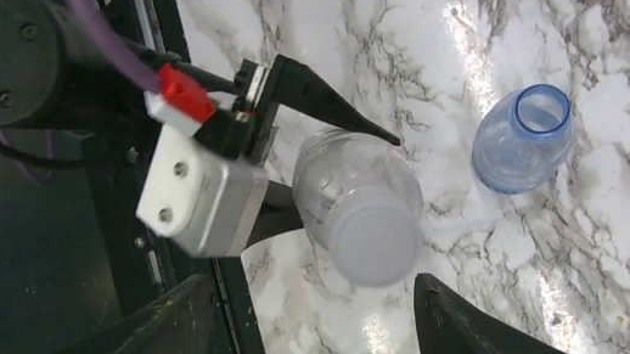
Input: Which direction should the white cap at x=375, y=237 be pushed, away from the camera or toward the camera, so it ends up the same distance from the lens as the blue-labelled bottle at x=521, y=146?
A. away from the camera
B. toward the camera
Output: A
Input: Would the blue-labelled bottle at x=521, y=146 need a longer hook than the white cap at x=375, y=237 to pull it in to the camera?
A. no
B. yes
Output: B
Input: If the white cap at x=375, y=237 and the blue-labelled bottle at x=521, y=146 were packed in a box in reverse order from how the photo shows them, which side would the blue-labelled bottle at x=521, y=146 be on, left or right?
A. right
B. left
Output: B
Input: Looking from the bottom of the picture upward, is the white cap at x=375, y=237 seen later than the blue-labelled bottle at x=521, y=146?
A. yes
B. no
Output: B
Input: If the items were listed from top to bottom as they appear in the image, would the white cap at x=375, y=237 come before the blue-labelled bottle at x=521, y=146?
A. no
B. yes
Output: A
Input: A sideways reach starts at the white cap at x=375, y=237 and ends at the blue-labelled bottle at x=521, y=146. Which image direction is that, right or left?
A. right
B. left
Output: A
